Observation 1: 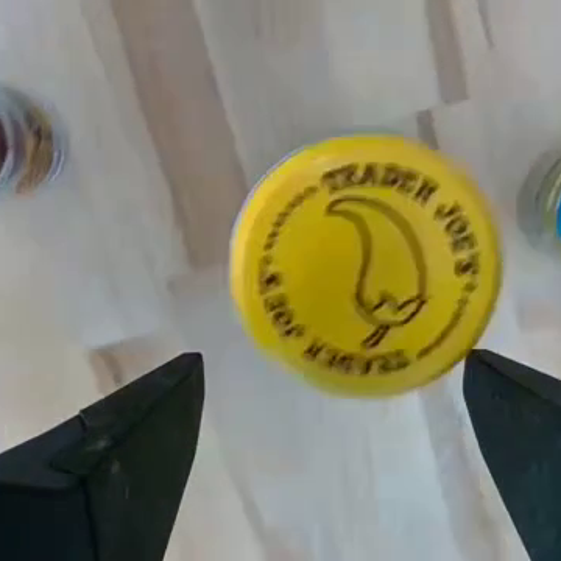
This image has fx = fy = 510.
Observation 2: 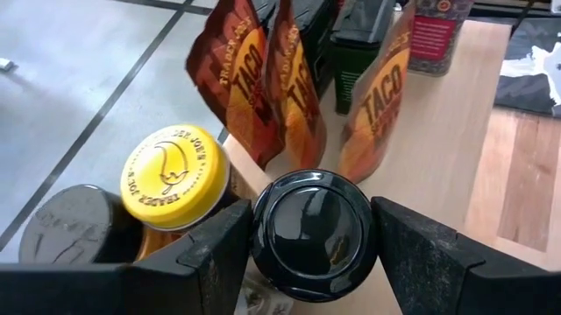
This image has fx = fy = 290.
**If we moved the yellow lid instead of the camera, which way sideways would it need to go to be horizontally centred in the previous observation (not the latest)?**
left

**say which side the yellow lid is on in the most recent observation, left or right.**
left

